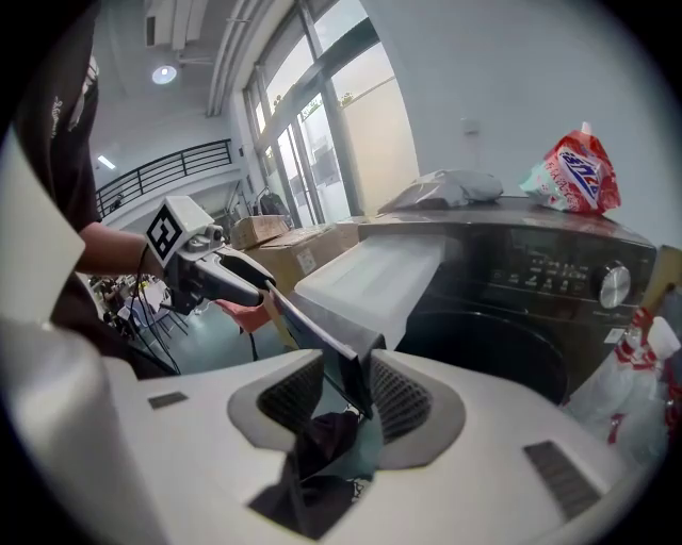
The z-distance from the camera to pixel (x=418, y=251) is 24.8 cm.
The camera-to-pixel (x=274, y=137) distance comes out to 230.1 cm.
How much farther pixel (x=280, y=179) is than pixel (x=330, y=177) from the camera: 71.6 cm.
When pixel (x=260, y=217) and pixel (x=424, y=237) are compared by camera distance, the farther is pixel (x=260, y=217).
